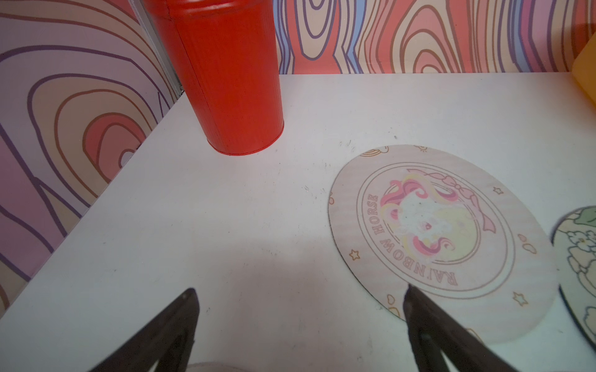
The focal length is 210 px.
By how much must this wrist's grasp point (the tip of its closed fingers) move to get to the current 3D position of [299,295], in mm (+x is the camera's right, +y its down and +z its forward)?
(1, 30, 63)

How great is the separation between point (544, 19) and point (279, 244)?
504 mm

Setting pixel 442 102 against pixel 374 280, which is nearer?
pixel 374 280

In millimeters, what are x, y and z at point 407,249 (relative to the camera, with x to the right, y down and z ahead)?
(92, 51, 174)

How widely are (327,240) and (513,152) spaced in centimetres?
23.2

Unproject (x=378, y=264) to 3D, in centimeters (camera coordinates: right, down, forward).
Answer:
(6.5, 6.1, 16.8)

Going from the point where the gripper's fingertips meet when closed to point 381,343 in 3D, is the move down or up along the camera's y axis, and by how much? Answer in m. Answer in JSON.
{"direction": "down", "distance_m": 0.048}

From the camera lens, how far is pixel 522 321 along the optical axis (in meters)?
0.140

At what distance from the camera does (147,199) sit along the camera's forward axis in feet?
0.739

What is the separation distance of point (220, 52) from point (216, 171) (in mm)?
117

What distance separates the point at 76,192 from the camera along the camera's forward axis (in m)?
0.250

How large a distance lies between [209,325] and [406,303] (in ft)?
0.438

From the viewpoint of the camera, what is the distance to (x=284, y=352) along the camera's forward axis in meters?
0.138

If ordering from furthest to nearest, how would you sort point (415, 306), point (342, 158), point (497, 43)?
point (497, 43), point (342, 158), point (415, 306)

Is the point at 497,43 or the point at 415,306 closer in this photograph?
the point at 415,306

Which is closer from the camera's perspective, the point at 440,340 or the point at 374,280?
the point at 440,340

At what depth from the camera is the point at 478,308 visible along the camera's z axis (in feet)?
0.477

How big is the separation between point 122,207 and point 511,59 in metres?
0.610

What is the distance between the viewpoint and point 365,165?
9.22 inches

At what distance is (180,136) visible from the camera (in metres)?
0.291

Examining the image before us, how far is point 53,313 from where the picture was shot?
0.530ft

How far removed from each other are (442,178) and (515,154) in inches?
3.68

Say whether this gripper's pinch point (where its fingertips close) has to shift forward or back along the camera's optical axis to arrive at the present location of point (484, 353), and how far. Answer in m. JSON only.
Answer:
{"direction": "back", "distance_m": 0.035}

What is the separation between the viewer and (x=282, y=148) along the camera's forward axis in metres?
0.262

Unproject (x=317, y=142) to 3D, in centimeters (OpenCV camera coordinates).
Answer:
(2.5, -4.9, 26.5)

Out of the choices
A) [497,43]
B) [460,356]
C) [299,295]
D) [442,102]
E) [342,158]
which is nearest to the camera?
[460,356]

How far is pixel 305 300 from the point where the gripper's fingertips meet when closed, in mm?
69
